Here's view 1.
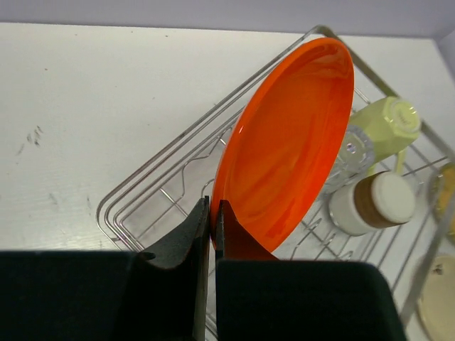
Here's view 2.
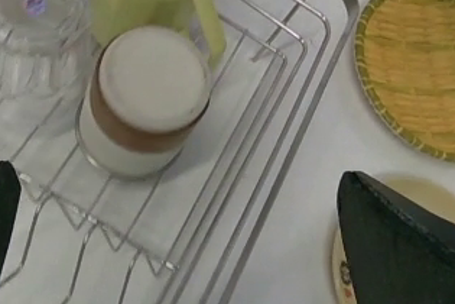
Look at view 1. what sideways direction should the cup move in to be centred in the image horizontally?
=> left
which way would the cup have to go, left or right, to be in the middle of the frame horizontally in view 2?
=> right
